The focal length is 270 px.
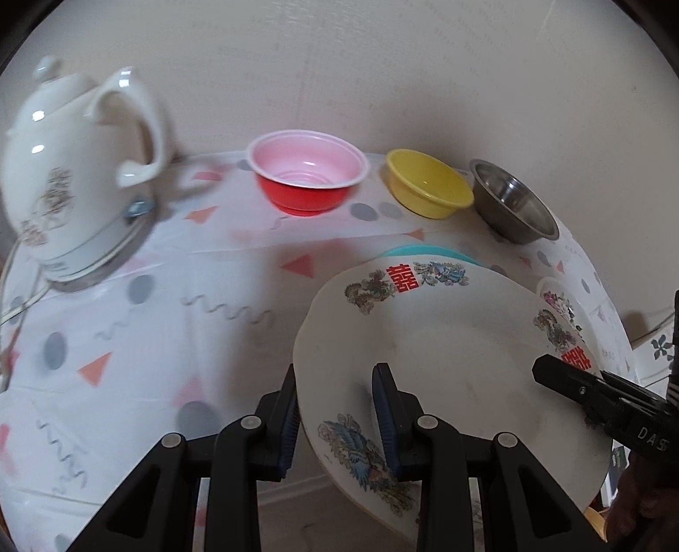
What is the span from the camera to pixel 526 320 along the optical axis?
15.5 cm

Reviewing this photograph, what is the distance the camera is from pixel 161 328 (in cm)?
15.7

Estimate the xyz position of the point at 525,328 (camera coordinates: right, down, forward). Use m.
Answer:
(0.131, 0.034, 0.153)

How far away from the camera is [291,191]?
0.214 metres

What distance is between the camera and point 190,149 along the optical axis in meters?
0.278

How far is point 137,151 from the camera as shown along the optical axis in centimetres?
16.0

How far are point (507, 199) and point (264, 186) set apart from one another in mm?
389

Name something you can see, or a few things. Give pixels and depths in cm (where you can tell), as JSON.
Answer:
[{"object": "kettle", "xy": [72, 170]}, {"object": "desk", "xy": [164, 301], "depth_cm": 17.0}]

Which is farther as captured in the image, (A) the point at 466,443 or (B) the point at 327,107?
(B) the point at 327,107

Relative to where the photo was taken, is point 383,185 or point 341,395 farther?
point 383,185

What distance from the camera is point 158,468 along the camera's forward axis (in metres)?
0.046

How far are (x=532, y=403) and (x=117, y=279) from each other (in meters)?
0.326

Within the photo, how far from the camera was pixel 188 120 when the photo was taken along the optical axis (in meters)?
0.245

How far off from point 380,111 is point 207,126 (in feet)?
0.780

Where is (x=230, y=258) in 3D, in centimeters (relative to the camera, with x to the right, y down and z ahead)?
(-8.8, -1.5, 20.6)

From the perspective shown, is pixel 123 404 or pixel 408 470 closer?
pixel 408 470

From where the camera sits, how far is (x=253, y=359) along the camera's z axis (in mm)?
161

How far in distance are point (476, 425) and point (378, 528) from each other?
0.089 m
